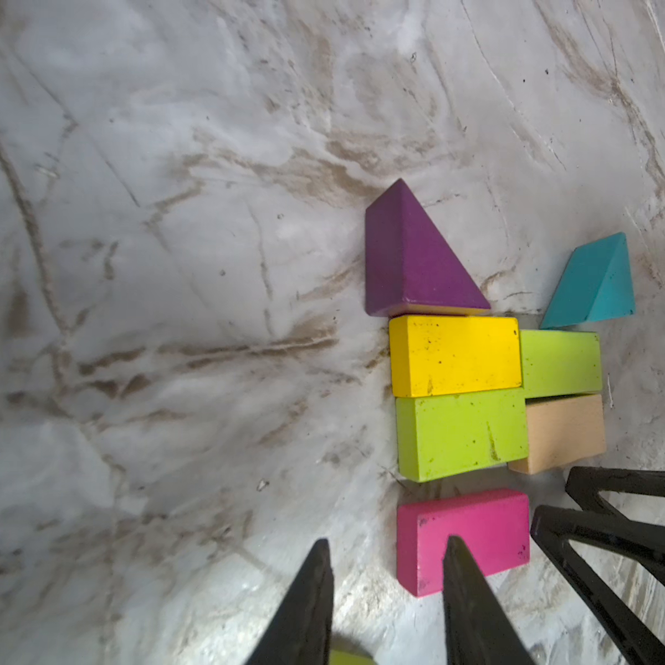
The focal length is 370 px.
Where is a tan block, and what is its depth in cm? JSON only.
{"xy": [565, 423], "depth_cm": 18.3}
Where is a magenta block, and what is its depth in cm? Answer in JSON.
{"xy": [487, 518], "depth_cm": 15.4}
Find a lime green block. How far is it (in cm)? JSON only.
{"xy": [461, 433], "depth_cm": 15.1}
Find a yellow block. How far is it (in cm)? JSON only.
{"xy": [450, 354], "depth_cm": 15.1}
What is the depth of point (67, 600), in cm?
10.1
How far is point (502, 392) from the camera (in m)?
0.16
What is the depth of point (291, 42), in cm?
14.3
